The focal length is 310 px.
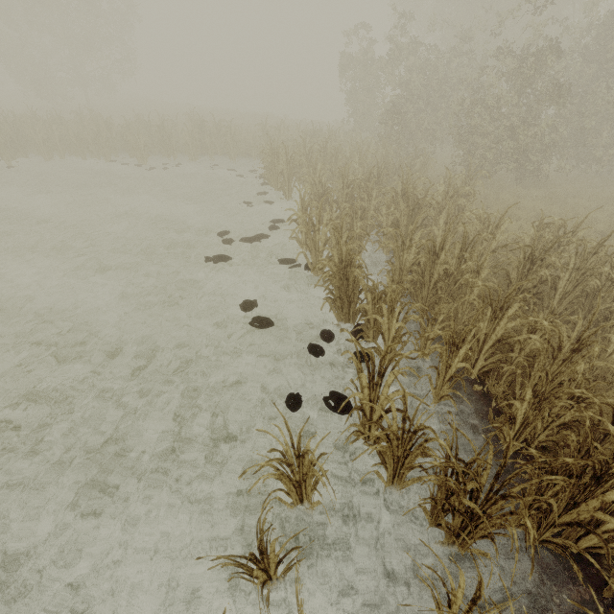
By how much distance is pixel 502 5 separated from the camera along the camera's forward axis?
19.1m

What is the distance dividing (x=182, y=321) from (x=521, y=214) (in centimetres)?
1048

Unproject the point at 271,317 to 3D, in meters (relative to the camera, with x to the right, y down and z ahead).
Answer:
(-0.76, 0.22, 6.63)

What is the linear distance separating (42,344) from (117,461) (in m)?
3.24

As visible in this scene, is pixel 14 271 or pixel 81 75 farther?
pixel 81 75

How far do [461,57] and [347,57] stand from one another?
231 inches

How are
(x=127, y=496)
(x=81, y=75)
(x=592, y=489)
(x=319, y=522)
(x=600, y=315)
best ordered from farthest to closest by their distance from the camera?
(x=81, y=75), (x=600, y=315), (x=127, y=496), (x=319, y=522), (x=592, y=489)

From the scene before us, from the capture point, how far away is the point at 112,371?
539 cm

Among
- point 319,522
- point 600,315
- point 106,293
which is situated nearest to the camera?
point 319,522

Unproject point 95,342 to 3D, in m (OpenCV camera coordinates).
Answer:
(-4.08, 0.69, 5.91)

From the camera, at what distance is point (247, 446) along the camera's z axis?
14.4 ft

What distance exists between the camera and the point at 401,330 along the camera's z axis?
476 cm

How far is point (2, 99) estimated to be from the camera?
33.9 metres

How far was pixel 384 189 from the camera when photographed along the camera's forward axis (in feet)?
26.1

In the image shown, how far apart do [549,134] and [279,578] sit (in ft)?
53.0

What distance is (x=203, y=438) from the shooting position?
14.7ft

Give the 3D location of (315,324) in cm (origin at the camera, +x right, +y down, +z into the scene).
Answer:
(17, 37, 634)

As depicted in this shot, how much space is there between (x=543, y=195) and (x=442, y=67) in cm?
717

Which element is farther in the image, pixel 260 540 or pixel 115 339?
pixel 115 339

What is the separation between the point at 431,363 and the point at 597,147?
45.7ft

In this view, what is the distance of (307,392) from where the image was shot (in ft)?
16.5

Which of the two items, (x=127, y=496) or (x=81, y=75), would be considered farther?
(x=81, y=75)

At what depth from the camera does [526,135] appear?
10.9 metres
